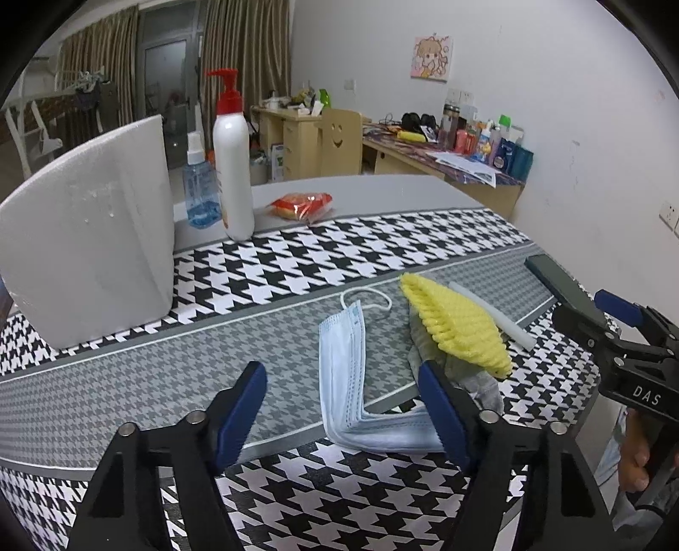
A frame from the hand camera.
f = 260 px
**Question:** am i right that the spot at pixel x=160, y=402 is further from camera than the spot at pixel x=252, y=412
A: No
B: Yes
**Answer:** B

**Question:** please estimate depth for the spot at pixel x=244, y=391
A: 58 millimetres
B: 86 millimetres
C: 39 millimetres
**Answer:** B

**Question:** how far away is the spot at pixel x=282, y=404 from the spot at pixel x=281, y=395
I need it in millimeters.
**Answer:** 7 millimetres

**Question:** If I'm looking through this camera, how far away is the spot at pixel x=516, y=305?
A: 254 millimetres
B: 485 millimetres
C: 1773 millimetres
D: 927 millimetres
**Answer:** A

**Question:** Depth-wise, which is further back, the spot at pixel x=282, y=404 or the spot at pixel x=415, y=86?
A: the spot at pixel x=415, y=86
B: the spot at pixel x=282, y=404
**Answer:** A

